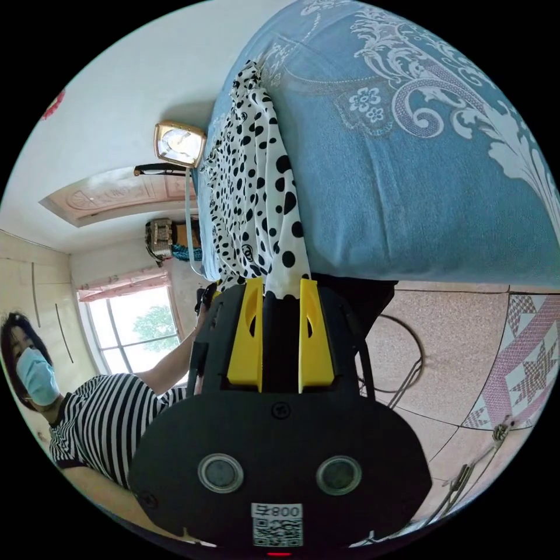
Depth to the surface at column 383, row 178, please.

around 9.8 centimeters

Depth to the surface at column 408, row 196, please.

around 8.6 centimeters

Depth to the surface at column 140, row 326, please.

around 239.1 centimeters

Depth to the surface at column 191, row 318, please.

around 270.1 centimeters

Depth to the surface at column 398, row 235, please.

around 10.1 centimeters

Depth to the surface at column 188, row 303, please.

around 267.2 centimeters

